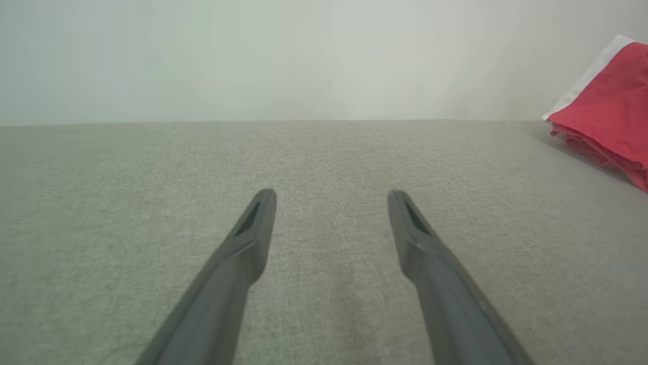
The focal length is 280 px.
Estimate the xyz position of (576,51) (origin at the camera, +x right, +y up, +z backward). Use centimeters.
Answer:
(58.9, 30.7, -62.8)

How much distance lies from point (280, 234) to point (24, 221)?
14.7cm

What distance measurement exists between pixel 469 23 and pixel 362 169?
1.545ft

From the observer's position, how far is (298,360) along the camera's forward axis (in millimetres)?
110

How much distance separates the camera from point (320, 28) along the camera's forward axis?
45.3 cm

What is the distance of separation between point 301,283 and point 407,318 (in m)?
0.053

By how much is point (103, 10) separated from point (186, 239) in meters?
0.405

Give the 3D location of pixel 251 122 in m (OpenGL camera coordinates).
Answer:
(-0.080, 0.066, -0.308)

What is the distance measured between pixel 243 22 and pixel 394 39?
25.9 cm

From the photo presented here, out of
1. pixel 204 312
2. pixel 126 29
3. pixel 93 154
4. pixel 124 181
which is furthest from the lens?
pixel 126 29

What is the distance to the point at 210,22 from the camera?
40.5 centimetres

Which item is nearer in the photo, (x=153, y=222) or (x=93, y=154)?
(x=153, y=222)

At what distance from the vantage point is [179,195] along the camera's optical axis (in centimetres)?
17.9

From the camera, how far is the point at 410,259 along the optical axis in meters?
0.083

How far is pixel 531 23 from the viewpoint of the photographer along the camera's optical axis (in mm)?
557

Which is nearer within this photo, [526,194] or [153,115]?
[526,194]

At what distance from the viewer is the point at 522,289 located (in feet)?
0.501

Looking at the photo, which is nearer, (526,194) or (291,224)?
(291,224)

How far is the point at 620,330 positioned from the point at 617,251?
0.259 feet

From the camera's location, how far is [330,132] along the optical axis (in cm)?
30.6

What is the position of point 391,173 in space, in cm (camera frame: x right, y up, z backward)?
(5.7, 0.8, -23.6)

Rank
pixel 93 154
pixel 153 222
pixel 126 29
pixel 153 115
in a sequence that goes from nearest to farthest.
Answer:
1. pixel 153 222
2. pixel 93 154
3. pixel 126 29
4. pixel 153 115

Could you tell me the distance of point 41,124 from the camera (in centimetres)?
40.5
